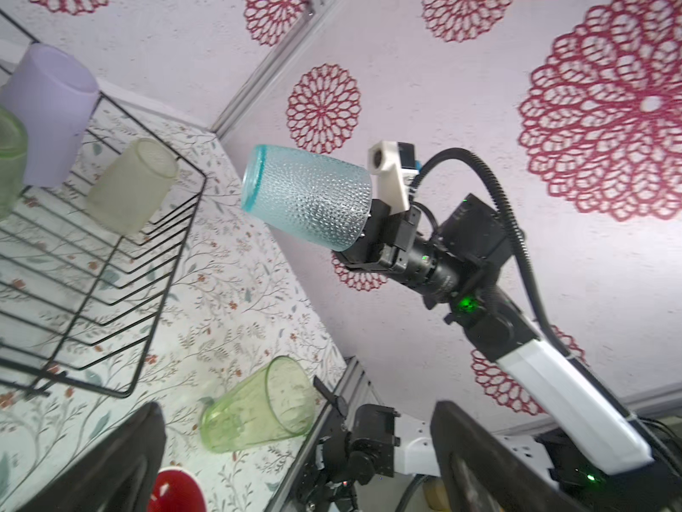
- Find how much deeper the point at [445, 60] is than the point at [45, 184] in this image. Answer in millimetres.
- About 343 mm
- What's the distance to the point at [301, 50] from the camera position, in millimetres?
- About 734 mm
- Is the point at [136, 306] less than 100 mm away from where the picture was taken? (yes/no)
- No
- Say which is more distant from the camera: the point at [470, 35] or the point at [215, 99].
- The point at [215, 99]
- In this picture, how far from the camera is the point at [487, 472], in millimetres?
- About 73 mm
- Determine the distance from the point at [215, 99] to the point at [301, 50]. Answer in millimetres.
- About 260 mm
